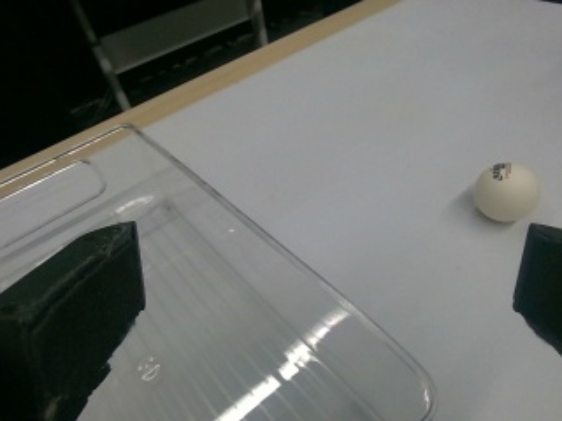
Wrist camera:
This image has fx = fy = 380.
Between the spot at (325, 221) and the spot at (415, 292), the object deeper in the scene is the spot at (325, 221).
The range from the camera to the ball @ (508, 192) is 23.8 cm.
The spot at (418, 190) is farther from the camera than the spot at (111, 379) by 7.1 cm.
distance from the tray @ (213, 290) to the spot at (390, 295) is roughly 11.9 cm
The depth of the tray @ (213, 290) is 26.3 cm.
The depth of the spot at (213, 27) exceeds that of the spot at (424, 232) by 153.2 cm.
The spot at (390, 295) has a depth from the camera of 24.2 cm.
